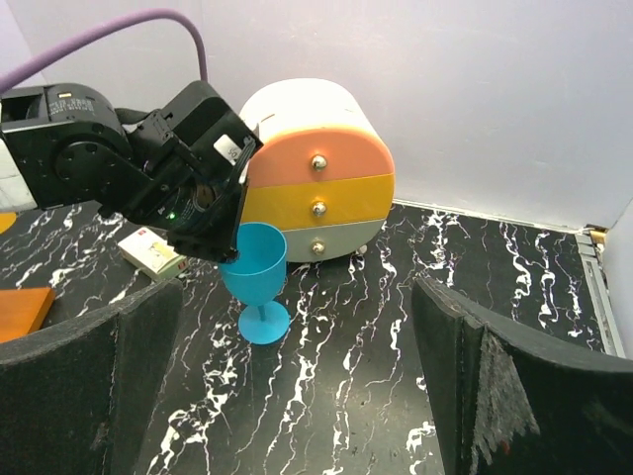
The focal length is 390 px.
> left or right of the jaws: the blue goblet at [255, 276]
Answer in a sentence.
To reach the blue goblet at [255, 276], the hand has to go left.
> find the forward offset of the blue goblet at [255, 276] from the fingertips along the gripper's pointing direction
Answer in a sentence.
The along-axis distance from the fingertips to the blue goblet at [255, 276] works out to 17.0 centimetres.
